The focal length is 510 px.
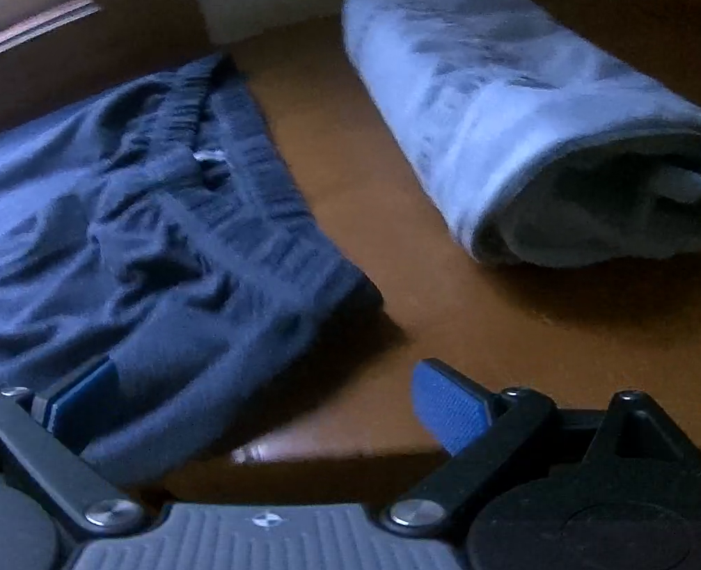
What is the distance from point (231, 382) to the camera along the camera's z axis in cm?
16.1

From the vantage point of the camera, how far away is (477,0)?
0.809ft

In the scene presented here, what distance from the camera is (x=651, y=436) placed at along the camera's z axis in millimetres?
81

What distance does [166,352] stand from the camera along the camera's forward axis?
6.64 inches

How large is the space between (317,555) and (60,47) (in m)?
0.482

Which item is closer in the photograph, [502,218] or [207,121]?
[502,218]

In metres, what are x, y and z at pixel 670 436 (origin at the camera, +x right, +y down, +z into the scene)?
(0.058, 0.027, 0.077)

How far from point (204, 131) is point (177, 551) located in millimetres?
282

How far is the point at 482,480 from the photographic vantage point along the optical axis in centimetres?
6.9

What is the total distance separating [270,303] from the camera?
0.178 meters

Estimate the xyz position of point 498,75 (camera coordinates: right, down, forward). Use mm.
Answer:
(59, -78, 183)

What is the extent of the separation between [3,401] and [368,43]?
0.239 metres

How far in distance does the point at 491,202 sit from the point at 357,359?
0.066 metres

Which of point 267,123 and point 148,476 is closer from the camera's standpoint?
point 148,476

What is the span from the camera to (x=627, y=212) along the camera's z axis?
0.163 meters

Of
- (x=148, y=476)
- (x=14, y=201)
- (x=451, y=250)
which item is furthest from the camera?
(x=14, y=201)

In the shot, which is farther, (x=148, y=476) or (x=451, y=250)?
(x=451, y=250)

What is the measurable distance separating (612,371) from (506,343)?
3.8cm

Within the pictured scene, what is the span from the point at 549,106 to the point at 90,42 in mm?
411

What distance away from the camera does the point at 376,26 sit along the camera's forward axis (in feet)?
0.804

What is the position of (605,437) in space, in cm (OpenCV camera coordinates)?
(4.5, 2.7, 8.0)

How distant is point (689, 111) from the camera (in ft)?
0.468

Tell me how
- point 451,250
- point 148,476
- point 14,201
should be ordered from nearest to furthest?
point 148,476 < point 451,250 < point 14,201
